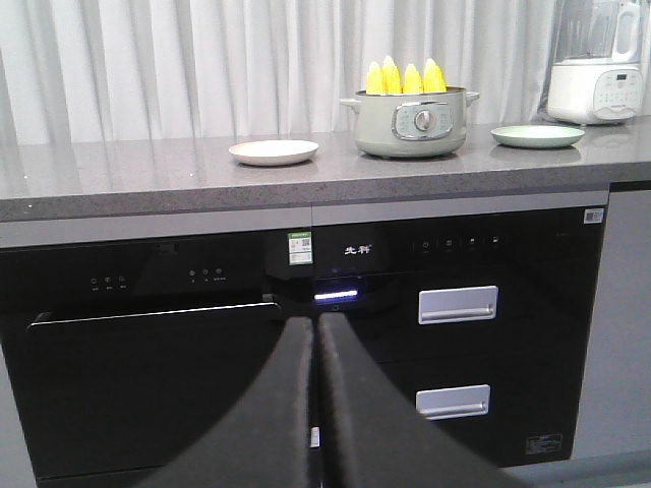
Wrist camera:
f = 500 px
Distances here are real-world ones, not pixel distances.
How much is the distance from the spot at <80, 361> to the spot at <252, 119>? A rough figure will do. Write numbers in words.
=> eighty-two centimetres
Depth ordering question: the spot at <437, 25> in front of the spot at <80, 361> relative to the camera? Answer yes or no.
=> no
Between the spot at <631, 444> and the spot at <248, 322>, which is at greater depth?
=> the spot at <631, 444>
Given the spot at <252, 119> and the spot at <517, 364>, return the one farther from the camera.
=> the spot at <252, 119>
